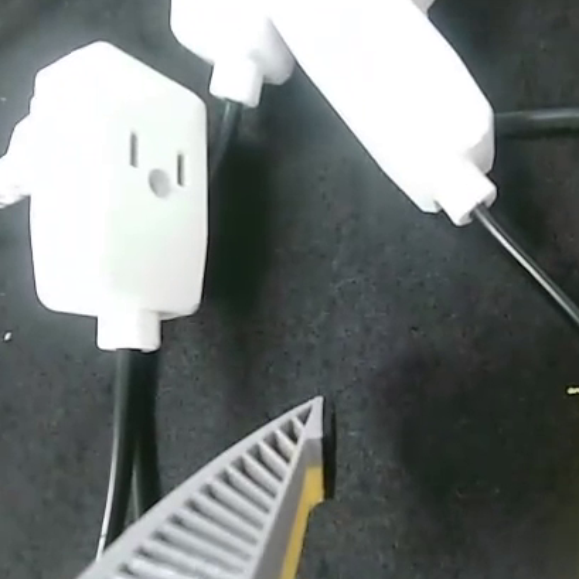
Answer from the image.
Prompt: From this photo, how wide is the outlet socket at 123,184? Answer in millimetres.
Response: Maybe 51 millimetres.

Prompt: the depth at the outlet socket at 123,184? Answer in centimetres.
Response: The outlet socket at 123,184 sits about 12.0 centimetres away.

